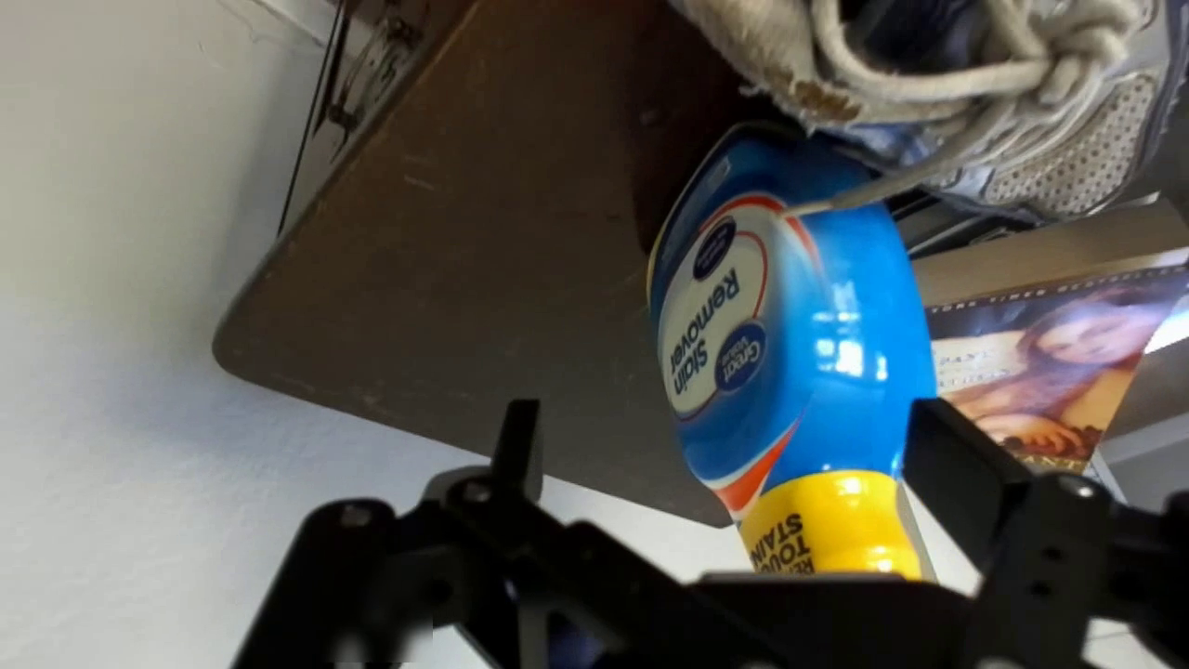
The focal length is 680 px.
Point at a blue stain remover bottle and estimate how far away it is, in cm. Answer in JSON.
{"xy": [807, 345], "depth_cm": 21.5}
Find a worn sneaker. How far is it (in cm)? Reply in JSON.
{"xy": [975, 102], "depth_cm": 16.4}
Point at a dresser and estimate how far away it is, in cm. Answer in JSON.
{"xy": [445, 289], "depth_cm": 35.4}
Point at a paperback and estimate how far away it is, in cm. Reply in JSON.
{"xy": [1068, 363], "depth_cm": 35.0}
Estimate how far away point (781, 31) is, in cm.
14.6
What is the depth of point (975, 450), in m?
0.131
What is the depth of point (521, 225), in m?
0.323
